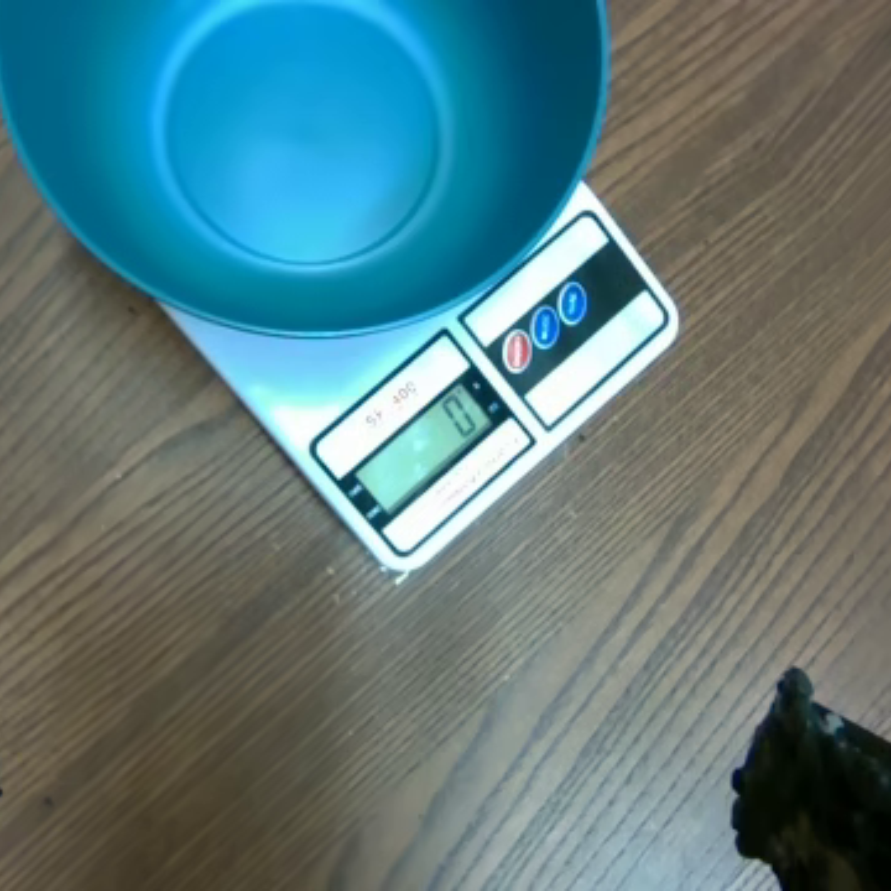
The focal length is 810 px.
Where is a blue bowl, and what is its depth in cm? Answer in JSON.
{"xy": [310, 159], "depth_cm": 27.7}
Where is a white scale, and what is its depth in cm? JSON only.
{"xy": [419, 412], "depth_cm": 29.6}
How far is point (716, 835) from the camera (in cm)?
31.9
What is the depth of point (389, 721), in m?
0.31
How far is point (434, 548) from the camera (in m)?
0.30
